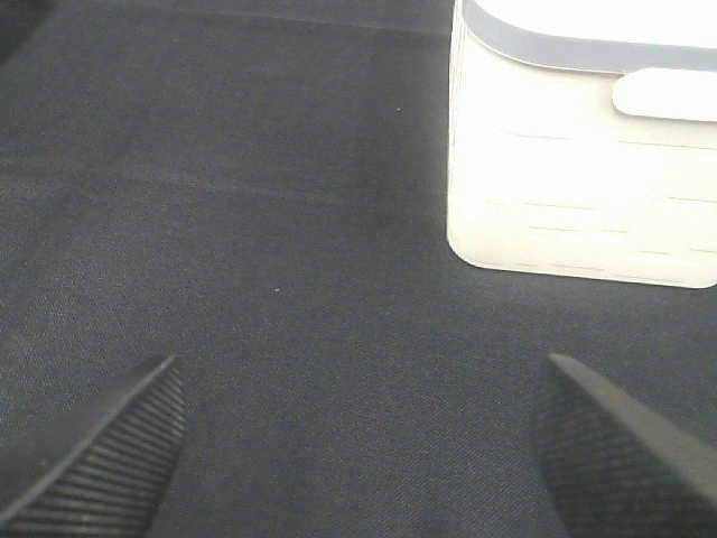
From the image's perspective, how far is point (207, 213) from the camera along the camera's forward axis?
19.12 inches

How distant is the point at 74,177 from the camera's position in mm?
513

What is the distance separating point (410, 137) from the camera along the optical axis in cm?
55.1

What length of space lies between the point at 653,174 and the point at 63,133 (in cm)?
51.6

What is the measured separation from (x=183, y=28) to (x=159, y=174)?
0.837 feet

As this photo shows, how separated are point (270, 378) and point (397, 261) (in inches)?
5.42

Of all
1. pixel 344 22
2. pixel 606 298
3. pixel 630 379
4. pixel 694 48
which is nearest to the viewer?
pixel 694 48

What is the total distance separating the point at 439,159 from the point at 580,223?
0.181 meters

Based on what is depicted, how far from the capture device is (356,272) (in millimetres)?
445

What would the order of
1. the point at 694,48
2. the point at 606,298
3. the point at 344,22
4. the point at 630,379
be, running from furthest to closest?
the point at 344,22 → the point at 606,298 → the point at 630,379 → the point at 694,48

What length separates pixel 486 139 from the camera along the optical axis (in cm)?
33.7

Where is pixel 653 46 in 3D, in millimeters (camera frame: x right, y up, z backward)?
(141, 97, -271)

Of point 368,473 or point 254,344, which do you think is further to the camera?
point 254,344

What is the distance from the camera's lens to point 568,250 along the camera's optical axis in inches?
15.96

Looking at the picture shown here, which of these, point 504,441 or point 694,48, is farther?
point 504,441

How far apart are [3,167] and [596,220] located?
1.672 feet

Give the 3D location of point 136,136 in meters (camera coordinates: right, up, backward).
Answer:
(-0.217, 0.110, -0.550)

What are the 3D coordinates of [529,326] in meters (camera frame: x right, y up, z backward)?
(0.126, -0.057, -0.414)

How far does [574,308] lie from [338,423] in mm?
197

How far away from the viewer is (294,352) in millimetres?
400

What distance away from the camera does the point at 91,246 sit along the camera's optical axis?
1.515ft

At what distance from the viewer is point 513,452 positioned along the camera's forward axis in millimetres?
356

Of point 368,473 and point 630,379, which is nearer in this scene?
point 368,473
